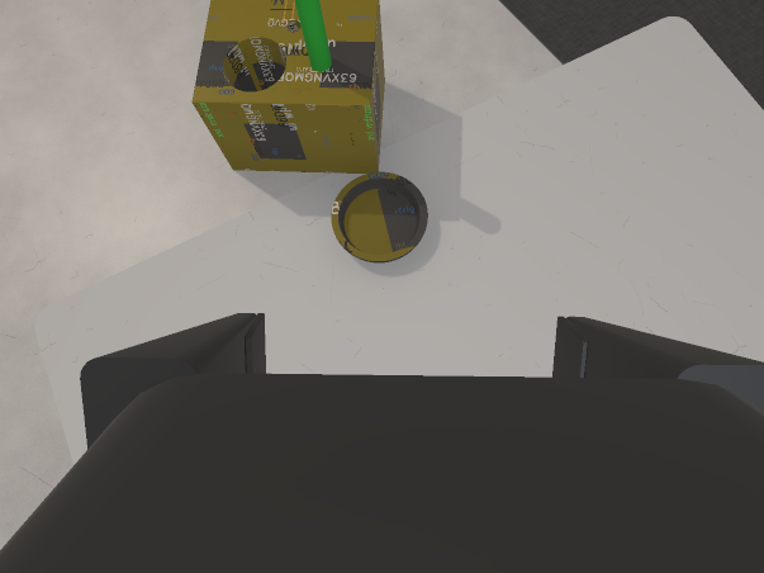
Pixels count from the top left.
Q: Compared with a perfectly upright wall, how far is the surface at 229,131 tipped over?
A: 0 deg.
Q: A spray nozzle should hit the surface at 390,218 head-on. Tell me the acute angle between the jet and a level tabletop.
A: 90 deg.
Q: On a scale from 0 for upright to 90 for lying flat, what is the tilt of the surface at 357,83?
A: 90 deg.
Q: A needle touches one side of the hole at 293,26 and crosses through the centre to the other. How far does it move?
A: 0.8 centimetres.
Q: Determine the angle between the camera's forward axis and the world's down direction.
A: 17 deg.
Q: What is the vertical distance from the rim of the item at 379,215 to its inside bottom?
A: 0.9 centimetres.
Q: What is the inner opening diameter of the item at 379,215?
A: 4.7 centimetres.
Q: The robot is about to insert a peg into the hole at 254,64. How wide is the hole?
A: 3.3 centimetres.
